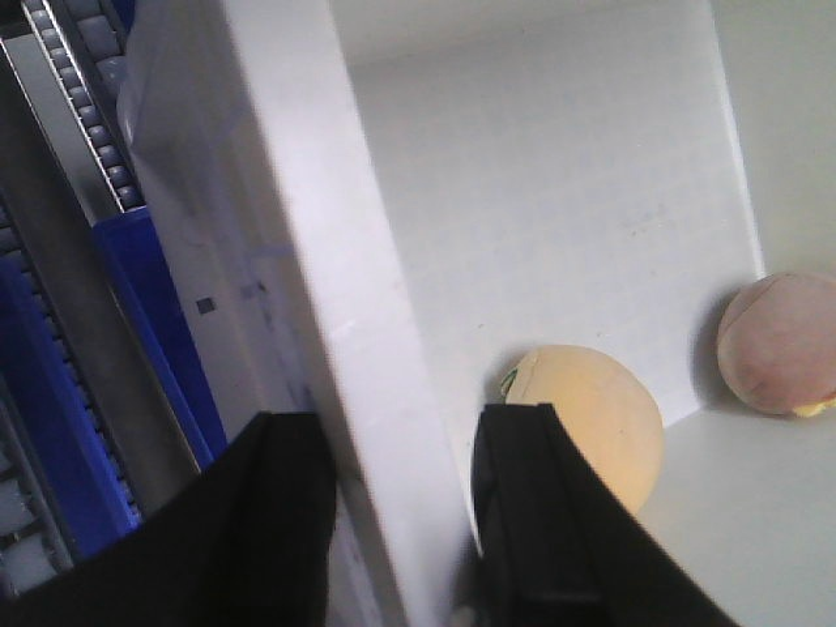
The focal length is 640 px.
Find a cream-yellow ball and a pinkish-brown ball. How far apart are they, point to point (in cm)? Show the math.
Cream-yellow ball: at (596, 418), depth ≈ 32.6 cm
Pinkish-brown ball: at (779, 342), depth ≈ 38.0 cm
Offset in the image plane ≈ 12.7 cm
Depth offset = 38.0 − 32.6 = 5.4 cm
Total distance = √(offset in the image plane² + depth offset²) = √(12.7² + 5.4²) = 13.8 cm
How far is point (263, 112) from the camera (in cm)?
9.5
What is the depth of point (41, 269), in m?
0.370
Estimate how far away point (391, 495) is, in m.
0.100
